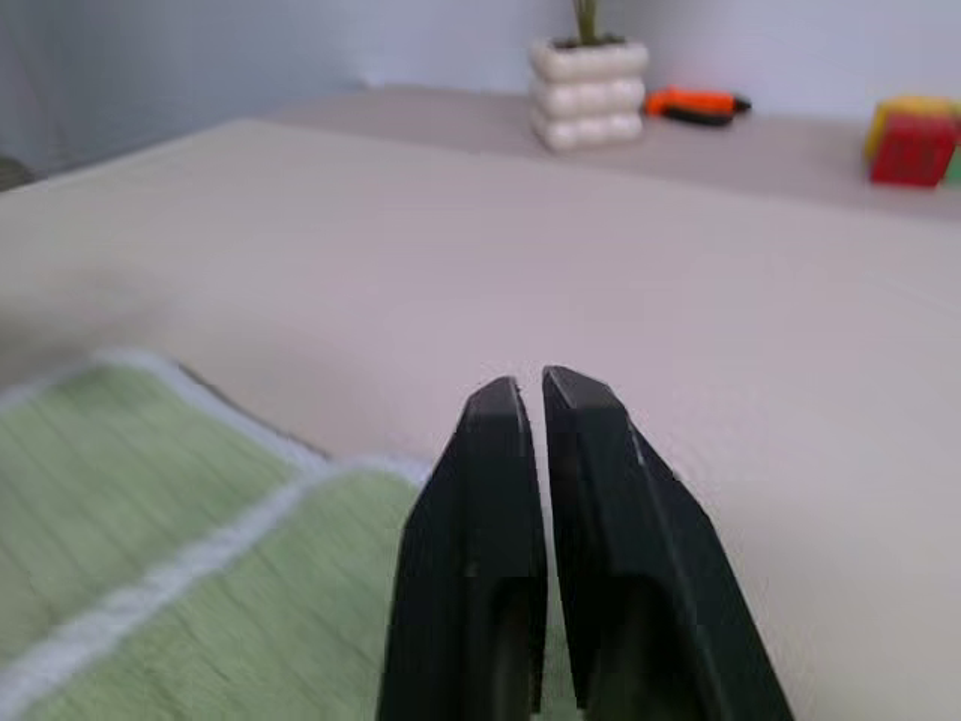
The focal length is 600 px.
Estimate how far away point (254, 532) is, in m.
0.195
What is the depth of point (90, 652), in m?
0.167
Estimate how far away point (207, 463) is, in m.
0.226
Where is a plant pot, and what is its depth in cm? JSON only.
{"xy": [589, 89], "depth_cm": 48.3}
